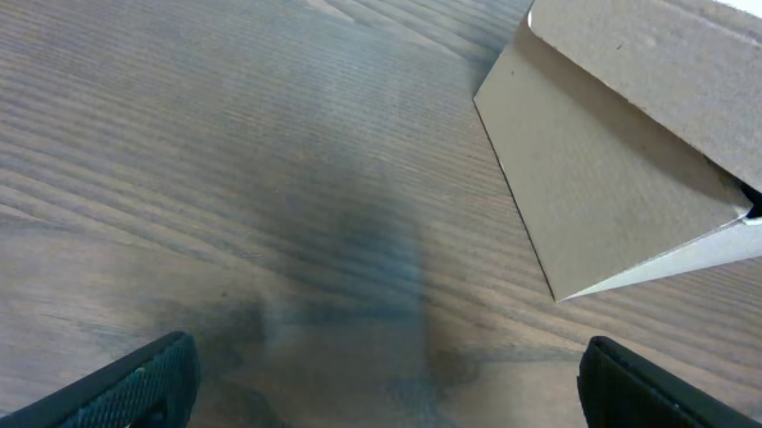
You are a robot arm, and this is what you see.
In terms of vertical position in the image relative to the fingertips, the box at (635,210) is further up.
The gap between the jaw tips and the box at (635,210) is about 0.12 m.
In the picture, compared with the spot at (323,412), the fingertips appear higher.
